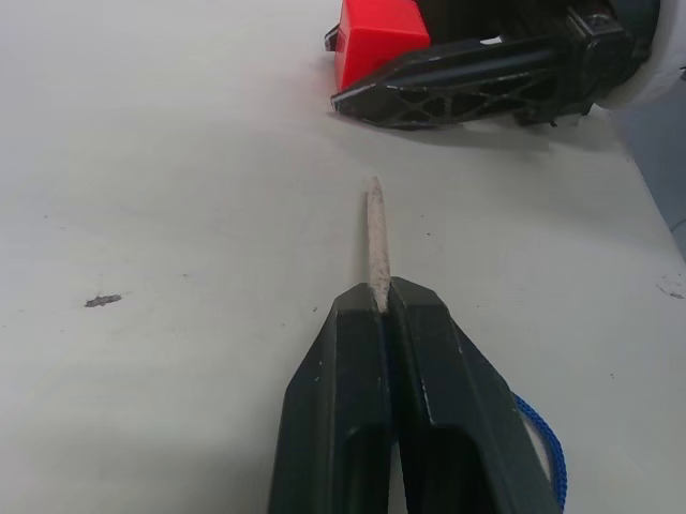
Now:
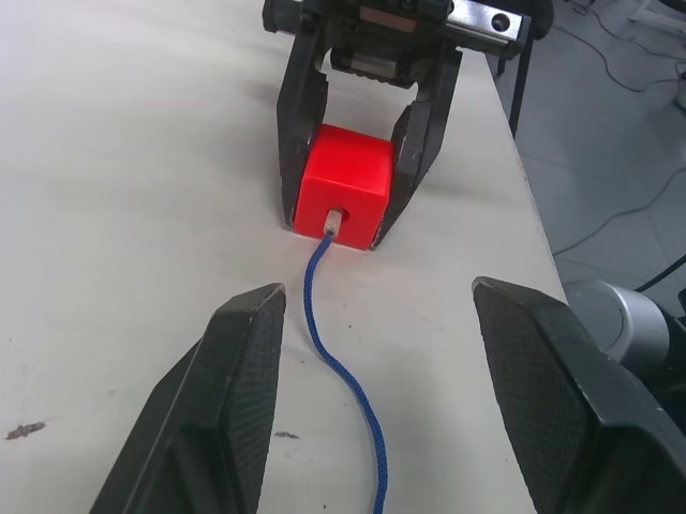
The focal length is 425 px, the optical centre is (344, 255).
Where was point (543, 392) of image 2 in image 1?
on the gripper
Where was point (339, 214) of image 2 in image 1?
moved
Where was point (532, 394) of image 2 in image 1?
on the gripper
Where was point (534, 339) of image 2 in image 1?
on the gripper
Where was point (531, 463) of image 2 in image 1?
on the gripper
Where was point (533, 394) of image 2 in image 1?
on the gripper
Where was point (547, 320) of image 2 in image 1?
on the gripper
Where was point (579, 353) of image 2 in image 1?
on the gripper
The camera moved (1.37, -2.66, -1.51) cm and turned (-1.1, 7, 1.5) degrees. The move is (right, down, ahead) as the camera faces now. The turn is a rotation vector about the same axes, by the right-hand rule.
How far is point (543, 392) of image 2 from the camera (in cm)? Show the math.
Match in image 1: it moves with the camera, so can't triangulate
Depth by eye ≈ 6.6 cm
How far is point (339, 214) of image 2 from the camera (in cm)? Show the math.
Match in image 1: it moved, so can't triangulate
Depth by eye ≈ 14.5 cm
